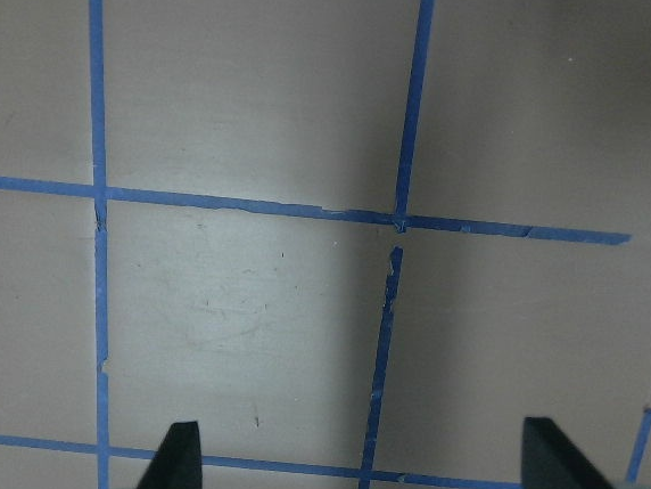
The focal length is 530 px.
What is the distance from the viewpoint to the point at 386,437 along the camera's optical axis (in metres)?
0.476

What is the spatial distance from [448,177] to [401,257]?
0.242 ft

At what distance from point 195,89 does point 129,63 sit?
0.052m

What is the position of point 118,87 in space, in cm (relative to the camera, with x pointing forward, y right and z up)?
(39.6, -15.6, 11.9)

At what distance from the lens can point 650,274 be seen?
17.12 inches

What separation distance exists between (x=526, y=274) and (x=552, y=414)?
0.135 m

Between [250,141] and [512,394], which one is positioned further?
[512,394]

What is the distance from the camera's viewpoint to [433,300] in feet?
1.448

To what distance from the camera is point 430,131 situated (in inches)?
15.94

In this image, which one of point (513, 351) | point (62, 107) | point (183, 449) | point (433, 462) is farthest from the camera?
point (433, 462)

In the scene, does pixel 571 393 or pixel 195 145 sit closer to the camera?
pixel 195 145

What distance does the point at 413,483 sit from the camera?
48.9 centimetres

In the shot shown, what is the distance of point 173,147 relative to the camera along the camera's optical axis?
40.8 centimetres

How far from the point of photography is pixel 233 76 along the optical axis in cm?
39.4

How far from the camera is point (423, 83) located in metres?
0.396

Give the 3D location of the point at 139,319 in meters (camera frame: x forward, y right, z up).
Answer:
(0.447, -0.158, -0.064)

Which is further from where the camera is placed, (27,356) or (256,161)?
(27,356)

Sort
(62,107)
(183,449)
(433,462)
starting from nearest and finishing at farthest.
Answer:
1. (183,449)
2. (62,107)
3. (433,462)

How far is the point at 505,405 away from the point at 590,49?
0.297 meters

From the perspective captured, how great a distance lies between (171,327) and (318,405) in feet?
0.476

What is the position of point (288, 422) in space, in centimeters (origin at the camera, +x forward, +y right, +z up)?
(47.3, -3.3, -15.9)

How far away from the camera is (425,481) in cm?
48.8

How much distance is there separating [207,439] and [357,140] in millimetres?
297
